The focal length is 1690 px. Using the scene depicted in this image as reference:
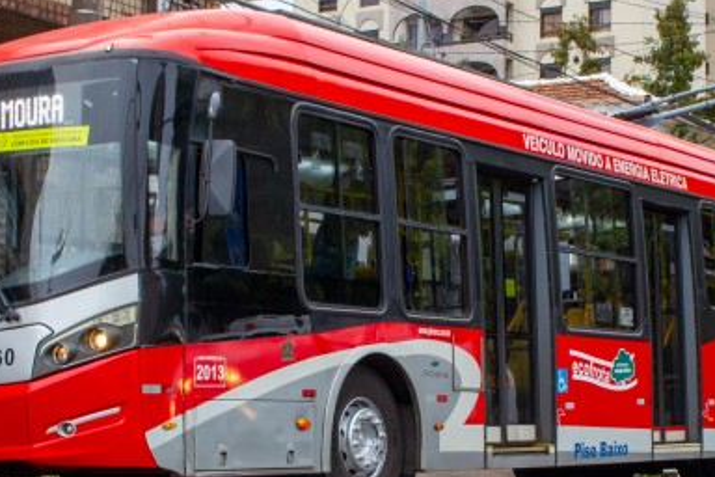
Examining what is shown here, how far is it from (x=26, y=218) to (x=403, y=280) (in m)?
3.12

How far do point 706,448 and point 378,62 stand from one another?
652 cm

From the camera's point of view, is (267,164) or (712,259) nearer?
(267,164)

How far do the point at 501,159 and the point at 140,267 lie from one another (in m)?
4.57

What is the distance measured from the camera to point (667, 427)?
16343mm

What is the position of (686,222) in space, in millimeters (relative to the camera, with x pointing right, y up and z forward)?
(3340, 161, 17111)

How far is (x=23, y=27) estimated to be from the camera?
18.9 metres

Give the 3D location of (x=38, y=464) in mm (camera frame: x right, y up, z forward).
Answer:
(-1932, -1369, 10202)

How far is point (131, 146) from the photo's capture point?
10.3 m

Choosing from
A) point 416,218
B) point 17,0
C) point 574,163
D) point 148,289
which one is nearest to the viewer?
point 148,289

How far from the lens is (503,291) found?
13.8 metres

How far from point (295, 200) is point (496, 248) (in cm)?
290

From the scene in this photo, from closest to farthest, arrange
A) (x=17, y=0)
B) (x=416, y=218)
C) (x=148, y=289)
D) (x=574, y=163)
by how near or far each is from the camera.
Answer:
1. (x=148, y=289)
2. (x=416, y=218)
3. (x=574, y=163)
4. (x=17, y=0)

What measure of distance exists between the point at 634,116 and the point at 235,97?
15.6m

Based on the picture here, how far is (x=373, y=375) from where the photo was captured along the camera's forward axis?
12085 mm

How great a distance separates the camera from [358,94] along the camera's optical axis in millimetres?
12201

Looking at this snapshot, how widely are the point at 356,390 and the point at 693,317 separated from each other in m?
6.09

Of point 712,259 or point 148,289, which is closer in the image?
point 148,289

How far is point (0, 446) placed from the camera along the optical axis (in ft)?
33.5

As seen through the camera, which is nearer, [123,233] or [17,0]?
[123,233]

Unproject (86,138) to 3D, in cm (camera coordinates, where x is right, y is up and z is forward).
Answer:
(-166, 61, 1039)

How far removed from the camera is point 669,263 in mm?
16762

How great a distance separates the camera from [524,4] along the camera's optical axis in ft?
241
